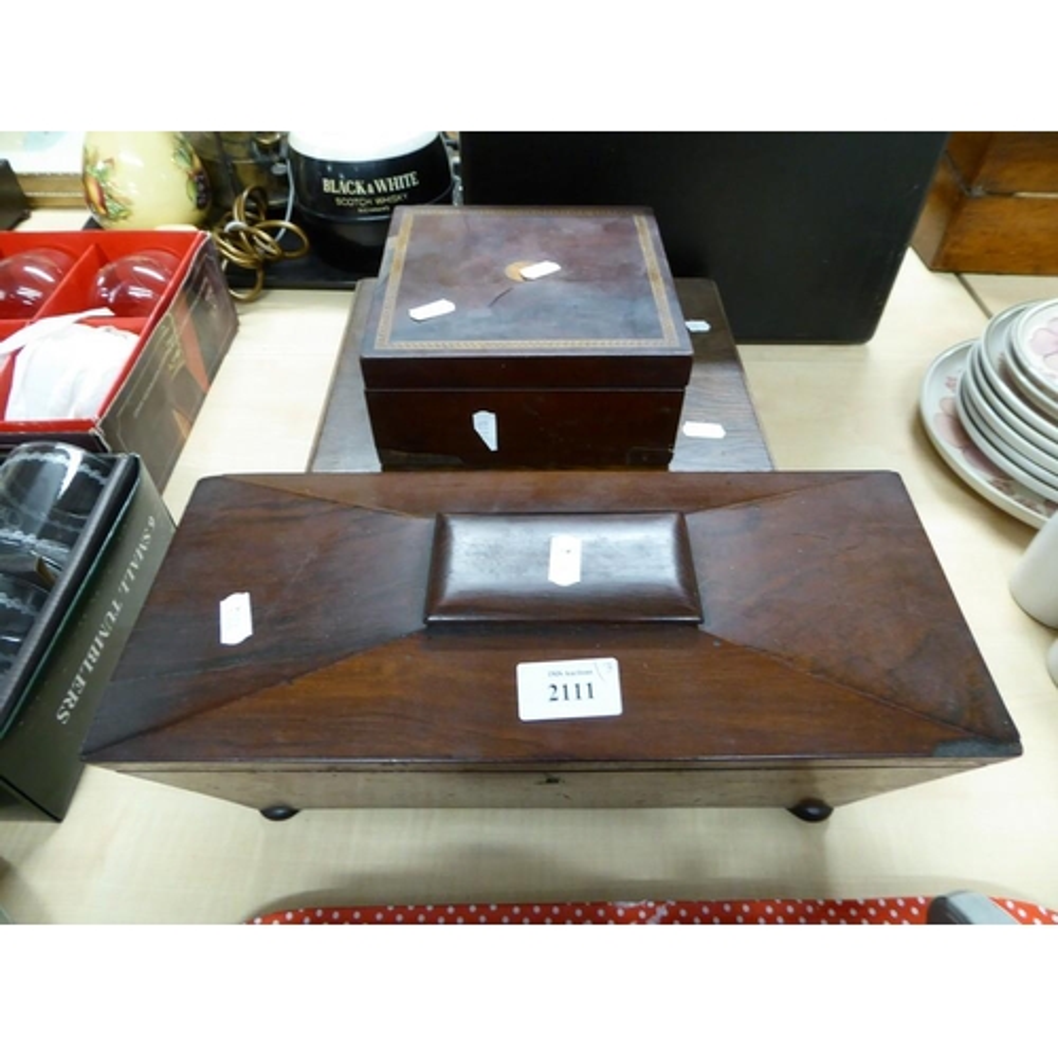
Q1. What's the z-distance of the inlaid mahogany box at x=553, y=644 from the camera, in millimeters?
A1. approximately 429 mm

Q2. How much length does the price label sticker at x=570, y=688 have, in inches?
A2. approximately 1.5 in

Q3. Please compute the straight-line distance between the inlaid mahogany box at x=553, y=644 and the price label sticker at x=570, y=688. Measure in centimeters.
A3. approximately 1.9 cm

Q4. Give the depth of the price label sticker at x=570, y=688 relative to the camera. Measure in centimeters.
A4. approximately 42.1 cm

